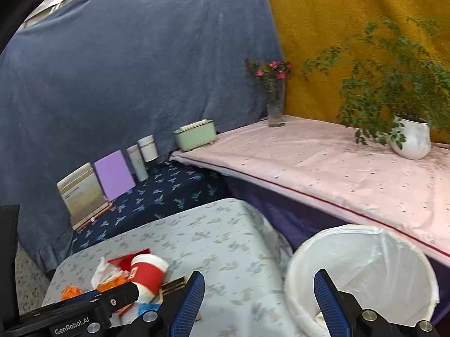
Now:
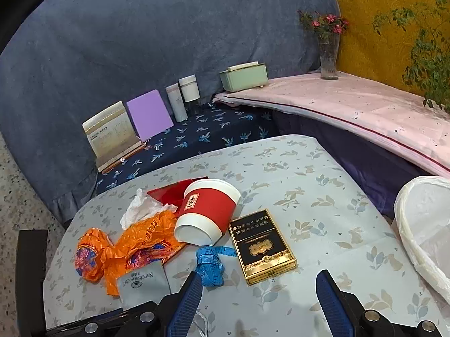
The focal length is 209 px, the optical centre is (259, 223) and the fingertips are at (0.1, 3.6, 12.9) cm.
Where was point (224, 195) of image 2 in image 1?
[155, 267]
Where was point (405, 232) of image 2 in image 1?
[288, 289]
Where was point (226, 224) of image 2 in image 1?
[157, 288]
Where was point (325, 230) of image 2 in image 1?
[225, 291]
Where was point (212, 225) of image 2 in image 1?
[147, 290]
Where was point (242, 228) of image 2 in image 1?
[167, 291]
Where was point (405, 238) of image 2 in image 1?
[287, 295]
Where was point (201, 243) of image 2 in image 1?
[141, 302]
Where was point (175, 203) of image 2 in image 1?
[128, 269]
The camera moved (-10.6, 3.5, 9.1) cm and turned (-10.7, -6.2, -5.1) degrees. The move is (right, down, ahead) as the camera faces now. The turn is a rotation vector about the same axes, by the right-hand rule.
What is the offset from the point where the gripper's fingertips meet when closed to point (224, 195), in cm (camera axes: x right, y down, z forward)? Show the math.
In image 1: (155, 267)
Lens distortion: too large to triangulate
Depth ≈ 26.1 cm
Right of the camera = (x - centre x) · depth / focal length = (224 - 259) · 26.1 / 209 = -4.4 cm
Down from the camera = (y - centre y) · depth / focal length = (195 - 223) · 26.1 / 209 = -3.5 cm
Offset = (right, down, depth) - fingertips = (-4.4, -3.5, 26.1) - (0.1, 3.6, 12.9) = (-4.5, -7.1, 13.2) cm
Is that point where the fingertips would close? no
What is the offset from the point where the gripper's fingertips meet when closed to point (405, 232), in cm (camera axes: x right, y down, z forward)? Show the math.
In image 1: (288, 289)
Lens distortion: too large to triangulate
Depth ≈ 20.1 cm
Right of the camera ≈ 17.2 cm
Down from the camera ≈ 1.2 cm
Offset = (right, down, depth) - fingertips = (17.2, 1.2, 20.1) - (0.1, 3.6, 12.9) = (17.1, -2.4, 7.2) cm
Is that point where the fingertips would close? no
